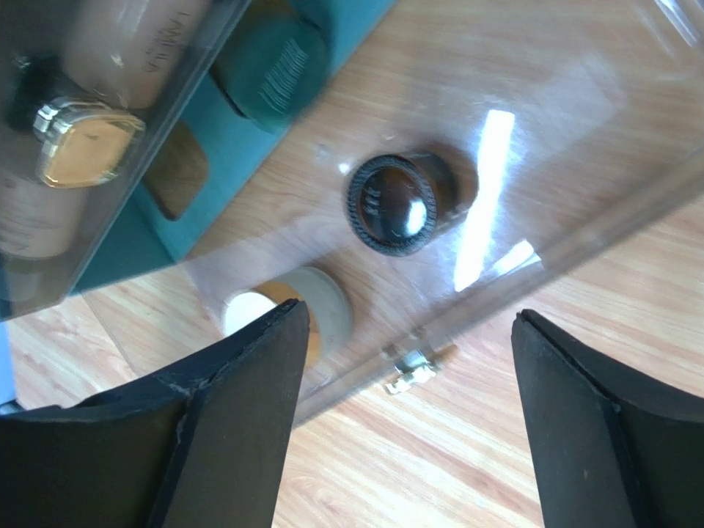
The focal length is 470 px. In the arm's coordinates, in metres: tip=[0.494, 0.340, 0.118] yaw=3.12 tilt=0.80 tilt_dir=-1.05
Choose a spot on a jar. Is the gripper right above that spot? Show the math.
Jar: at (401, 203)
Where the gripper would land: (501, 258)
Offset right in the image ~ -0.035 m
Offset up in the image ~ 0.029 m
Image right, in the arm's axes = (cos(yaw), sin(yaw)) = (cos(3.12), sin(3.12)) = (-1.000, 0.022)
Image up, in the arm's axes = (-sin(yaw), cos(yaw)) = (-0.022, -1.000)
Move = offset right * image right + offset up * image up = -0.035 * (-1.000, 0.022) + 0.029 * (-0.022, -1.000) = (0.034, -0.030) m
Goal = tip + move = (0.494, 0.340) + (0.034, -0.030) = (0.528, 0.310) m
Length of the move = sqrt(0.034**2 + (-0.030)**2) = 0.045 m
Lined up (within 0.02 m)? 0.045 >= 0.02, so no
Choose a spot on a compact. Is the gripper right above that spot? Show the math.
Compact: at (327, 302)
Where the gripper would land: (501, 258)
Offset right in the image ~ -0.093 m
Offset up in the image ~ -0.030 m
Image right, in the arm's axes = (cos(yaw), sin(yaw)) = (cos(3.12), sin(3.12)) = (-1.000, 0.022)
Image up, in the arm's axes = (-sin(yaw), cos(yaw)) = (-0.022, -1.000)
Move = offset right * image right + offset up * image up = -0.093 * (-1.000, 0.022) + (-0.030) * (-0.022, -1.000) = (0.094, 0.028) m
Goal = tip + move = (0.494, 0.340) + (0.094, 0.028) = (0.588, 0.368) m
Length of the move = sqrt(0.094**2 + 0.028**2) = 0.098 m
Lined up (within 0.02 m)? 0.098 >= 0.02, so no
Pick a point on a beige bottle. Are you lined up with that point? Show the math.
Beige bottle: at (127, 45)
Where the gripper would land: (501, 258)
Offset right in the image ~ -0.086 m
Offset up in the image ~ 0.085 m
Image right, in the arm's axes = (cos(yaw), sin(yaw)) = (cos(3.12), sin(3.12)) = (-1.000, 0.022)
Image up, in the arm's axes = (-sin(yaw), cos(yaw)) = (-0.022, -1.000)
Move = offset right * image right + offset up * image up = -0.086 * (-1.000, 0.022) + 0.085 * (-0.022, -1.000) = (0.084, -0.087) m
Goal = tip + move = (0.494, 0.340) + (0.084, -0.087) = (0.578, 0.253) m
Length of the move = sqrt(0.084**2 + (-0.087)**2) = 0.121 m
Lined up (within 0.02 m)? 0.121 >= 0.02, so no
